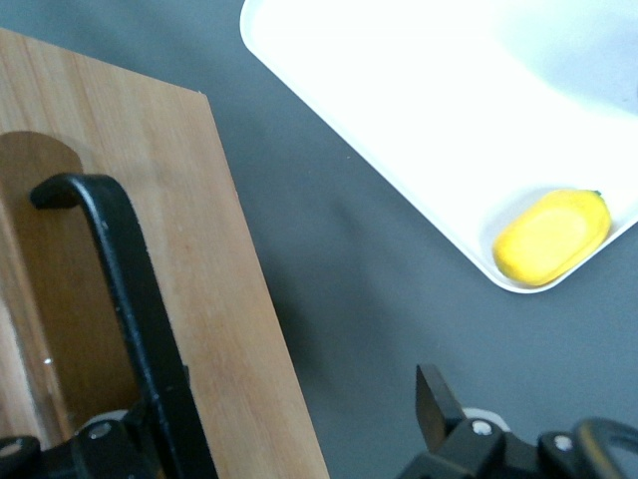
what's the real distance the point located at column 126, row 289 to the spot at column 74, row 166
About 7.2 centimetres apart.
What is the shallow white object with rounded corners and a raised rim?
It is a tray.
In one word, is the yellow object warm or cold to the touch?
Indeterminable.
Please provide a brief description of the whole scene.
A yellow object rests near the corner of a white tray on a grey surface. A light wooden object occupies the left side of the view, with a curved black bar in front of it. Further black parts with bolts are visible along the bottom edge.
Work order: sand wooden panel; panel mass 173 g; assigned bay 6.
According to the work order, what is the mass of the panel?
The work order gives the mass of the panel as 173 g.
